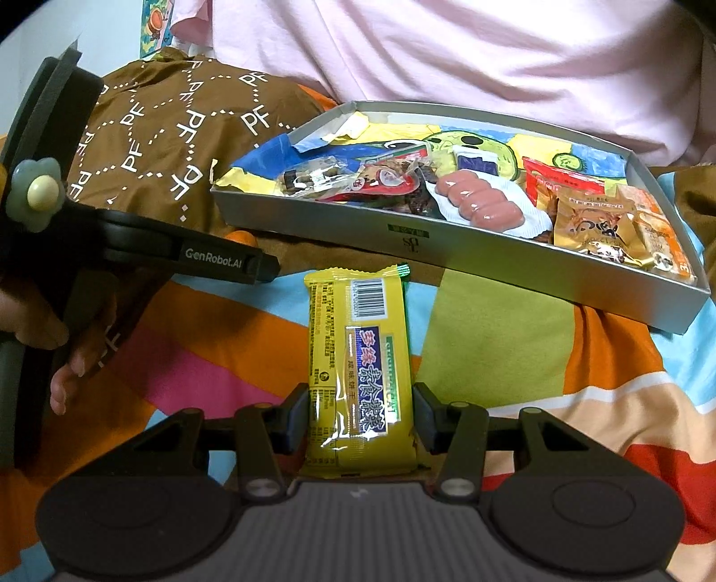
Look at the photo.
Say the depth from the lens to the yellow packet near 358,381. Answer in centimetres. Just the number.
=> 13.4
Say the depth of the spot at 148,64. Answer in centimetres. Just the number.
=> 27.7
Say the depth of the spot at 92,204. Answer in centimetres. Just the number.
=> 22.5
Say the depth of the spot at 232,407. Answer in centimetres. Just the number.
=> 15.6
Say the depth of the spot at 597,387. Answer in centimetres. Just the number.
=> 13.0
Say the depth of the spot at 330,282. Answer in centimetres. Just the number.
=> 15.9
